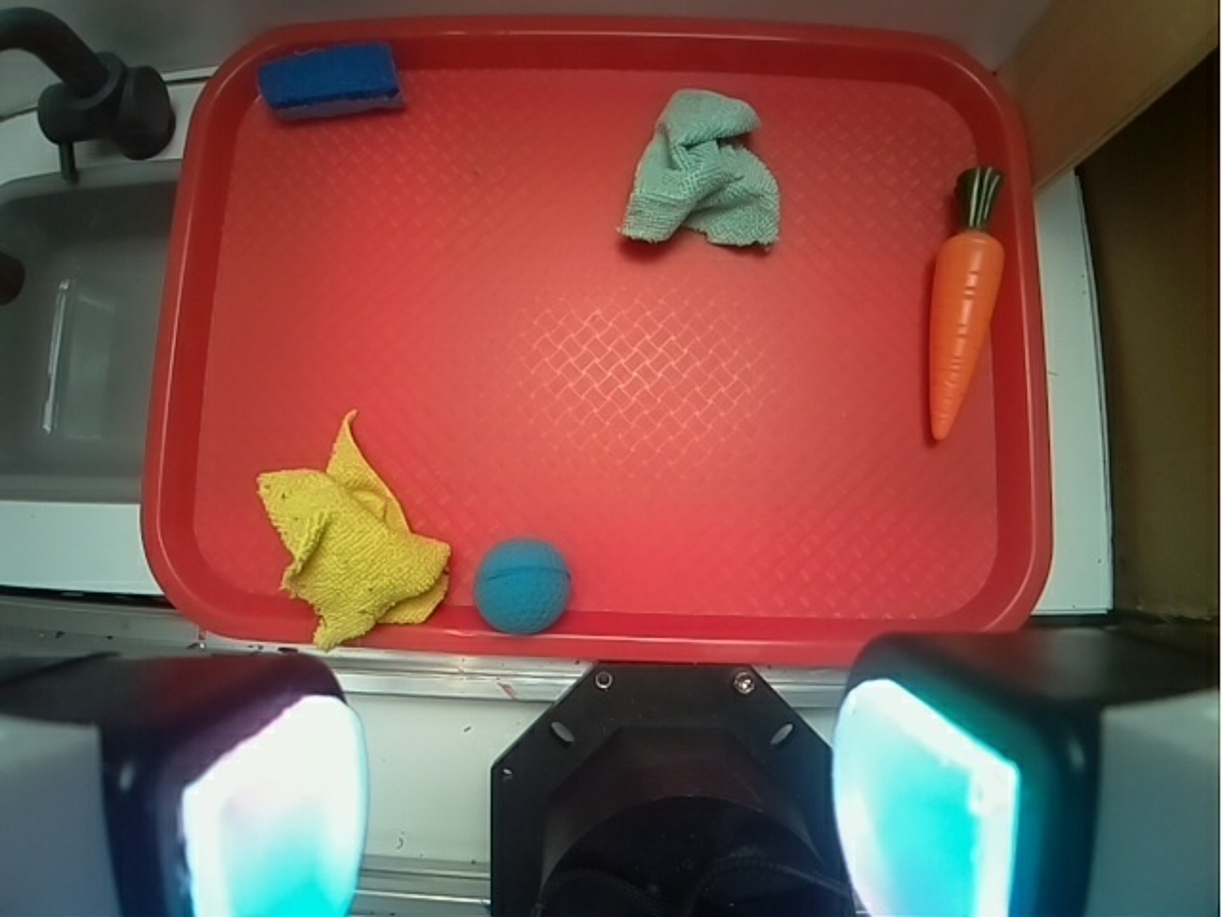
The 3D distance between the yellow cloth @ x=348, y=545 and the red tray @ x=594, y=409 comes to 12 cm.
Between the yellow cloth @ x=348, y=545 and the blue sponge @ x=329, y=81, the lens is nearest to the yellow cloth.
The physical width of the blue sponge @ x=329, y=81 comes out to 3 cm.
